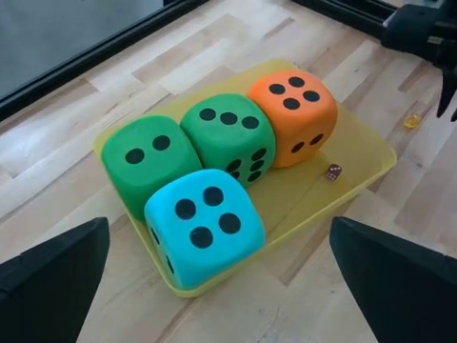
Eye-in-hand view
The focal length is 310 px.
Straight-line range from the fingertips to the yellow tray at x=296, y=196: 26.0 centimetres.
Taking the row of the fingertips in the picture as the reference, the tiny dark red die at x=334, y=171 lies above it.
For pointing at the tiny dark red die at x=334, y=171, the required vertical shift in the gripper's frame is down.
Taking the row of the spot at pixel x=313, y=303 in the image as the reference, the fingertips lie above it.
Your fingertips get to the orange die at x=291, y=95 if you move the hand 9.0 centimetres right, 2.3 centimetres up and 23.0 centimetres forward.
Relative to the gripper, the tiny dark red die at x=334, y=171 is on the right.
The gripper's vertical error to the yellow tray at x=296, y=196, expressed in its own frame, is 8.7 centimetres down.
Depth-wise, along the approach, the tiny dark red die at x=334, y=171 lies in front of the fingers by 23.7 centimetres.
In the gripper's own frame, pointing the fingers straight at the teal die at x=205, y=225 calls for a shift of 0.2 centimetres left and 6.2 centimetres down.
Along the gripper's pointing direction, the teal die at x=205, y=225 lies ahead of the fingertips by 11.1 centimetres.
